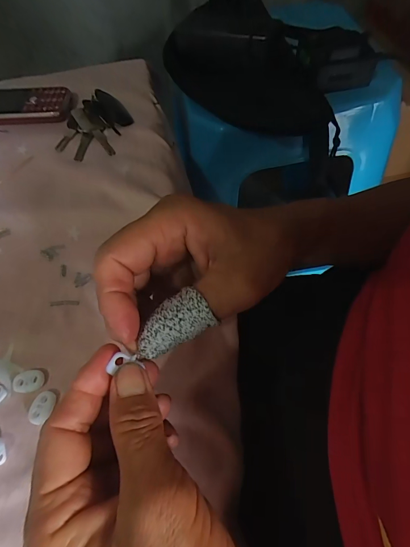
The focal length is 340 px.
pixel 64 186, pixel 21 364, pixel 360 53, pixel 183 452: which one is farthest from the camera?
pixel 360 53

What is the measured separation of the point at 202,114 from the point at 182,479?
1.272 ft

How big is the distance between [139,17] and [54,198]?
46.3cm

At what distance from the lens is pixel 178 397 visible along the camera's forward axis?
232 mm

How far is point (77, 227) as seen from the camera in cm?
31.9

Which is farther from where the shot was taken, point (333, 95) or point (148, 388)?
point (333, 95)

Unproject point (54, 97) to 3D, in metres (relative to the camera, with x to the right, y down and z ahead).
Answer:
(-0.179, -0.208, 0.400)

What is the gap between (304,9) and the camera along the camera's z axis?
51.9cm

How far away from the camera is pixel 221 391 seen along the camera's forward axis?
24.6 centimetres

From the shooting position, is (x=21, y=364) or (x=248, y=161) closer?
(x=21, y=364)

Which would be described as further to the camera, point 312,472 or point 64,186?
point 64,186

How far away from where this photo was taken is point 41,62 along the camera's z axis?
2.087 ft

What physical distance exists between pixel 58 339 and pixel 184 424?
0.121 metres

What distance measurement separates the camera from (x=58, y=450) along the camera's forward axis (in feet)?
0.462

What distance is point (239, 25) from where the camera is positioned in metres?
0.415

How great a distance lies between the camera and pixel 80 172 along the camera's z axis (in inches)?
13.55

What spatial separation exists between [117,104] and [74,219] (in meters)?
0.170

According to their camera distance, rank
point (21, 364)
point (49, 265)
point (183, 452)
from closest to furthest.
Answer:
point (183, 452), point (21, 364), point (49, 265)

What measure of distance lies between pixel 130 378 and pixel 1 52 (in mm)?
712

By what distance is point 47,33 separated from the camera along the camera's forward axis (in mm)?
598

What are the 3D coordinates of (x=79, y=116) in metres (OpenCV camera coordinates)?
(-0.142, -0.177, 0.381)

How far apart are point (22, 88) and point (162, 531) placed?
1.571 feet

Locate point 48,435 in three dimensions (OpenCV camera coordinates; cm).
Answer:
(-6.7, 6.9, 14.4)
